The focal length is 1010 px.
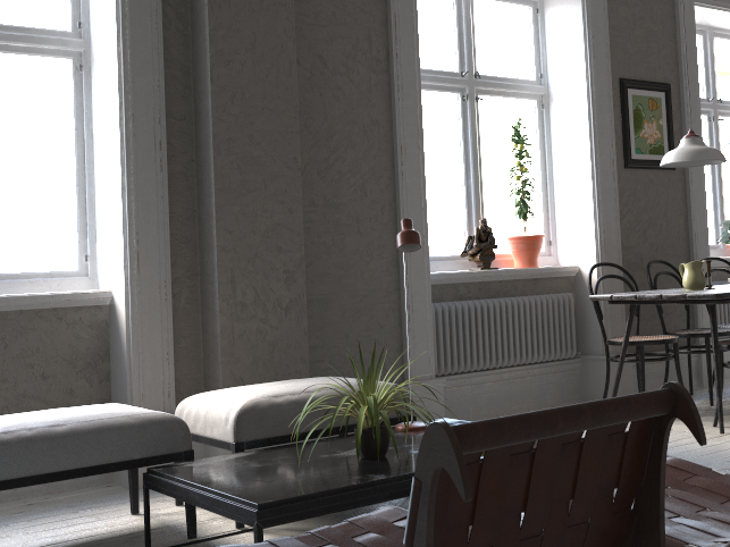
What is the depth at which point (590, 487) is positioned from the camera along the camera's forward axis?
5.37 ft

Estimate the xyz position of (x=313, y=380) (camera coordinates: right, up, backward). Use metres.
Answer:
(-0.21, -0.45, -4.35)

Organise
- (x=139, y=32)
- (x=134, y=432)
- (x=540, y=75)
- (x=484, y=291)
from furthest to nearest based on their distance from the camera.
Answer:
(x=540, y=75), (x=484, y=291), (x=139, y=32), (x=134, y=432)

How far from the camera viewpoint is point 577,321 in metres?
6.61

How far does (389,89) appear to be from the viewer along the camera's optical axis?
5.59 metres

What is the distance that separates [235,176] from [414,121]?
1.25 meters

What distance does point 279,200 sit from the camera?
4.99 meters

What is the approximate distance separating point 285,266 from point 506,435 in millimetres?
3614

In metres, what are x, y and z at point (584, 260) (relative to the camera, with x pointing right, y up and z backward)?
(1.44, 0.08, -6.53)

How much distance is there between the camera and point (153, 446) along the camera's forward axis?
368cm

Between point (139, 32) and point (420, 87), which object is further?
point (420, 87)

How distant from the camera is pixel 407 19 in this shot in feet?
18.5

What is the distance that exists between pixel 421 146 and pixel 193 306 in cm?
160

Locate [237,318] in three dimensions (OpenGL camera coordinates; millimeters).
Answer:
(-593, -208, -4851)

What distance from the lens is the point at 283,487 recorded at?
3102 millimetres

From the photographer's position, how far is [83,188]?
5079 mm

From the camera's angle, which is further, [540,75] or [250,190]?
[540,75]

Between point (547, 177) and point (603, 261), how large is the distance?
719 millimetres

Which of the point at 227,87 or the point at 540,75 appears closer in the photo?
the point at 227,87

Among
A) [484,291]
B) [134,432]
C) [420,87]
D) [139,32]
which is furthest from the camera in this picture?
[484,291]

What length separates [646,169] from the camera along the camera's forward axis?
6.73 m

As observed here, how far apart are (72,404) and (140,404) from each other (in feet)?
1.09

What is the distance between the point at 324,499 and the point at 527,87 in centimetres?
428
